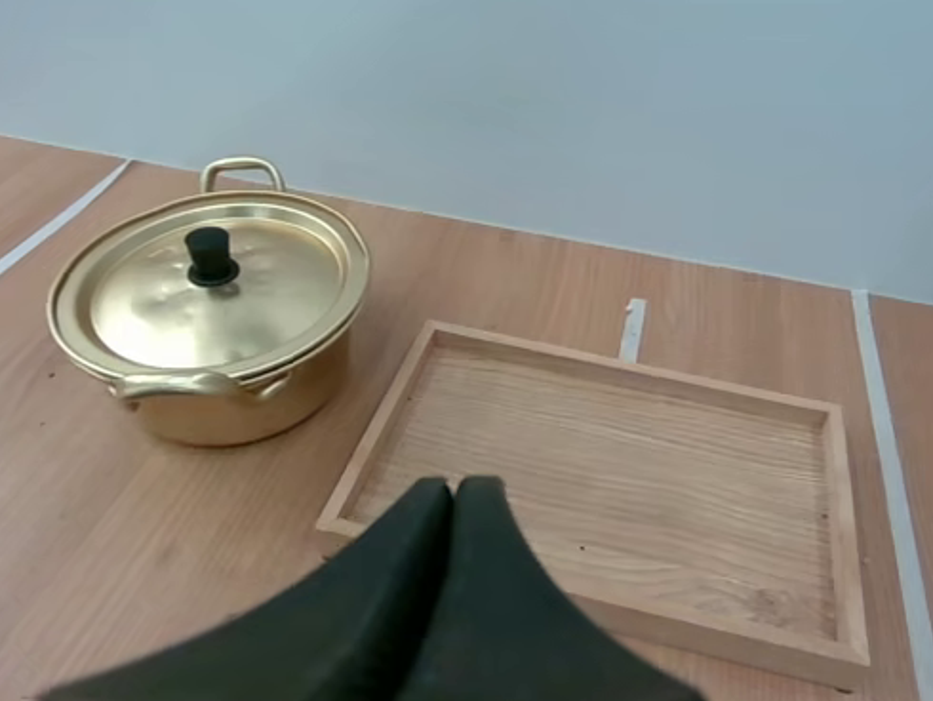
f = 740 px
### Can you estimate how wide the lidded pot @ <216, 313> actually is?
Roughly 17 centimetres.

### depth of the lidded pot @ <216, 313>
Roughly 39 centimetres.

